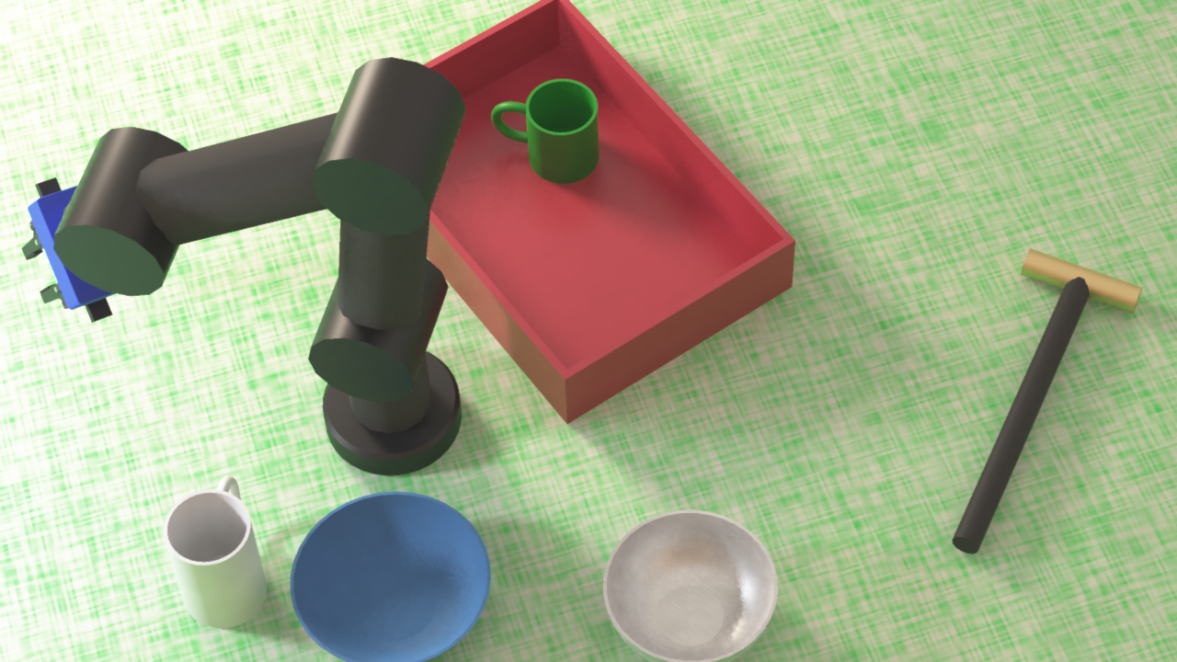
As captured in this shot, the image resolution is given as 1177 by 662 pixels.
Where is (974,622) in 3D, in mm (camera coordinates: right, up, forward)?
(335, -254, 2310)

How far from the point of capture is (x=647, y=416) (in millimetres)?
2436

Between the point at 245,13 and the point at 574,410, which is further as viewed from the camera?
the point at 245,13

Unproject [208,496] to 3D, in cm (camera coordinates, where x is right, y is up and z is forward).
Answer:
(-32.5, -14.1, 227.4)

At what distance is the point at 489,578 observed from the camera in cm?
228.7

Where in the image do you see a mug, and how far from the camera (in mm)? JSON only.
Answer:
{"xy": [211, 539], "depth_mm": 2333}

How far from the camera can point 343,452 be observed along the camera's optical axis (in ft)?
7.877

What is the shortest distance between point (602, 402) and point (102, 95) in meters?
0.624

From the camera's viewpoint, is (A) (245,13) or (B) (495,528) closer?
(B) (495,528)

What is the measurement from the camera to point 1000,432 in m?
2.395

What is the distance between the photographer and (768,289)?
2.487m

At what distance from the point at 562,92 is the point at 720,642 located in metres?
0.587

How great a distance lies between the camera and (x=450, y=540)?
233.8 centimetres

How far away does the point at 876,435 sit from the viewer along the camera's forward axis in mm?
2419

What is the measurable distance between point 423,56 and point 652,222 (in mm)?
312

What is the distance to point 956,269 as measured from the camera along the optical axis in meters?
2.521

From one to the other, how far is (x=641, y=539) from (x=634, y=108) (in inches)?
19.33

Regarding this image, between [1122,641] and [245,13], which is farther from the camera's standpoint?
[245,13]
